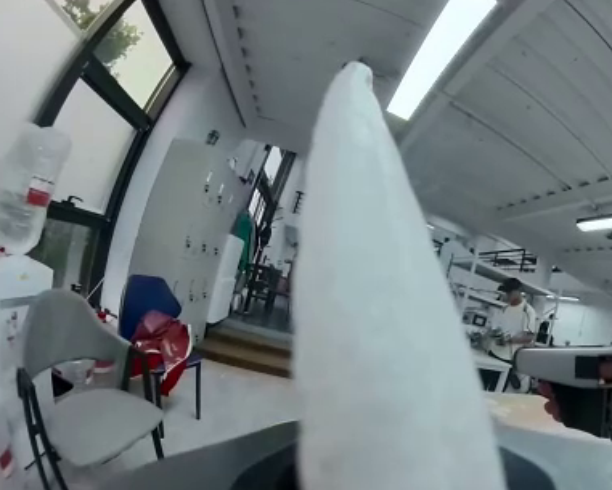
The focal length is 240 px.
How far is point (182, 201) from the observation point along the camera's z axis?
6.358ft

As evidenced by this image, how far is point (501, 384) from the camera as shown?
1.54 meters

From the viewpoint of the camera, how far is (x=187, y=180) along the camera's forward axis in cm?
195.6

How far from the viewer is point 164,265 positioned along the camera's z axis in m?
1.88

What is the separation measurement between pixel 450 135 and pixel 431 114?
568 millimetres

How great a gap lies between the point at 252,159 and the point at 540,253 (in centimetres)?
517.2

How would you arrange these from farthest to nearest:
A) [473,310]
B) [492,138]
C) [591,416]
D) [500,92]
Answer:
[473,310] > [492,138] > [500,92] > [591,416]

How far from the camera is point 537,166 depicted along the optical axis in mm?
1815

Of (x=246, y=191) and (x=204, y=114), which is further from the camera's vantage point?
(x=246, y=191)

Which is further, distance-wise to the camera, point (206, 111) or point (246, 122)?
point (246, 122)

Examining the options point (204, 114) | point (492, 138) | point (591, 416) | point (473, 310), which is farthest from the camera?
point (473, 310)

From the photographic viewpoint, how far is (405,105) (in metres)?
1.68

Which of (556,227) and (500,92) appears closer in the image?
(500,92)

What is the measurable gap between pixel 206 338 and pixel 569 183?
4.41 meters

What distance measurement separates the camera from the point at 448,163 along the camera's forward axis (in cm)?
263.4

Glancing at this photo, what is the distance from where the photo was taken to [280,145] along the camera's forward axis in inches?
130.30

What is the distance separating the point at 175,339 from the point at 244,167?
2922mm

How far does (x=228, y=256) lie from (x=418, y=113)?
2.44 meters

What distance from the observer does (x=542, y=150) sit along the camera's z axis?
63.42 inches

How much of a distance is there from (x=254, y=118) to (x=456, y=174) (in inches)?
107.45

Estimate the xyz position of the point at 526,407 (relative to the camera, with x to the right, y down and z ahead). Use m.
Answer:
(0.882, 0.667, 0.582)

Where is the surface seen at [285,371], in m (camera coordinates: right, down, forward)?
(-0.275, 1.298, 2.380)

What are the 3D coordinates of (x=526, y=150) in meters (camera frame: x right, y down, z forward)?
(2.032, -1.071, 1.729)
